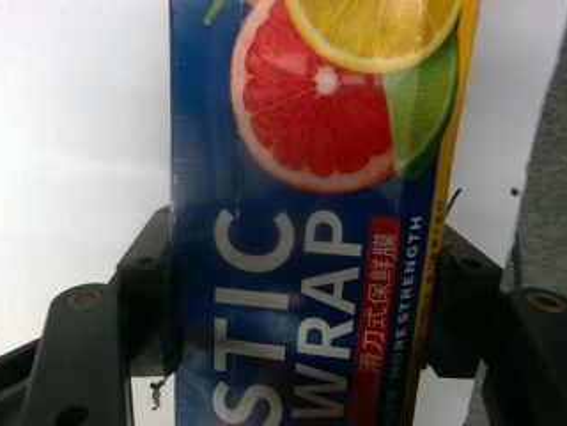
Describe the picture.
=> Black gripper jaws sit on either side of a blue plastic wrap box with citrus fruit printed on it, above a white surface.
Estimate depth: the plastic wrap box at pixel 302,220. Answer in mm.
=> approximately 67 mm
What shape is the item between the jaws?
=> A long rectangular box
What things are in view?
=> A blue plastic wrap box, two black gripper jaws, a white surface and a grey area at the right edge.
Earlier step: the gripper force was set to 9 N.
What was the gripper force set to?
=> 9 N
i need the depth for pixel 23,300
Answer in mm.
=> approximately 141 mm
